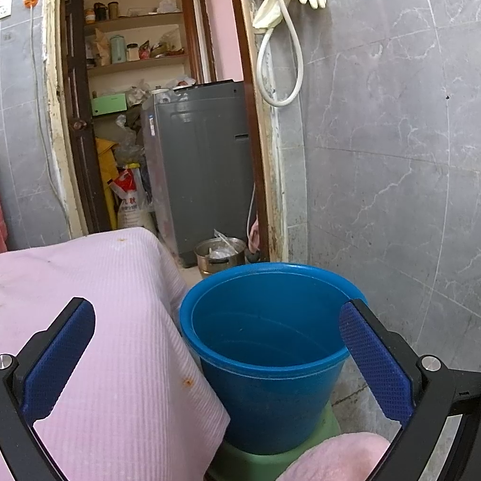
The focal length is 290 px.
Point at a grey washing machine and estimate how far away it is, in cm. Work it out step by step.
Position in the image: (193, 128)
Opposite edges: (190, 86), (208, 238)
Span in the image = sqrt((208 - 190)**2 + (238 - 86)**2) = 153 px
Real span ~ 72.6 cm
Distance from the camera = focal length * real span / span in the image = 290 * 72.6 / 153 = 137.6 cm
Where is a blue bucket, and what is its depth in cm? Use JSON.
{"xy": [262, 328], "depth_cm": 52.4}
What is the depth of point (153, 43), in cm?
195.6
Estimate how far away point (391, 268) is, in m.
0.69
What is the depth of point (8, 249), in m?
0.82
